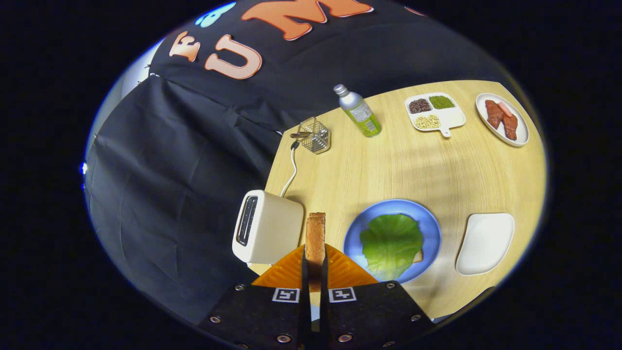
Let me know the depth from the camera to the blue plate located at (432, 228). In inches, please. 8.9 inches
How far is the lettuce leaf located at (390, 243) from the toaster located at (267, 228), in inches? 11.1 inches
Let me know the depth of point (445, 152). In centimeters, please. 27.0 centimeters
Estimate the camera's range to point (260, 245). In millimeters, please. 339 millimeters
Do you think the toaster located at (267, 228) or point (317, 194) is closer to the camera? The toaster located at (267, 228)
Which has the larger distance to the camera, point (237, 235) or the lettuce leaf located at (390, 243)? Point (237, 235)
